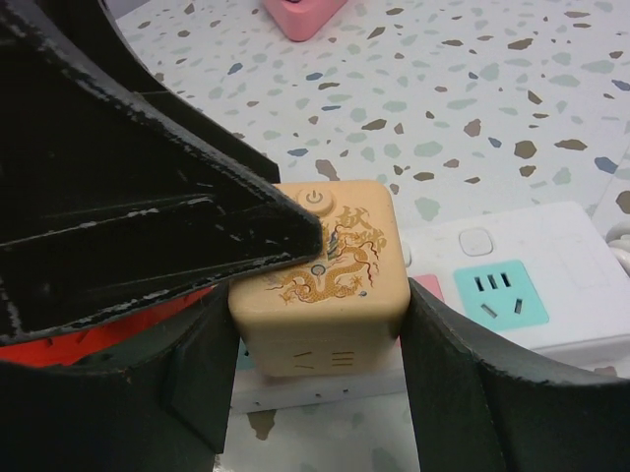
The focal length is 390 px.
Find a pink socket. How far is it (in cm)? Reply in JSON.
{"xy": [300, 20], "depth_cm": 38.3}
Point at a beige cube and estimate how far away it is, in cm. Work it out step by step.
Location: (322, 317)
Edge pixels: (236, 281), (406, 275)
Span in pixels = sqrt((406 - 236)^2 + (281 - 275)^2) = 170 px
Actual span: about 5.2 cm
Distance from the camera = focal length * actual span / span in pixels = 390 * 5.2 / 170 = 11.9 cm
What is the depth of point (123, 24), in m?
0.501
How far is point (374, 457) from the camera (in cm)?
17.4
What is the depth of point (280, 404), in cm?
18.7
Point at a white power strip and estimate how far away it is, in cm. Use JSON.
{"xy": [581, 282], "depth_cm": 17.6}
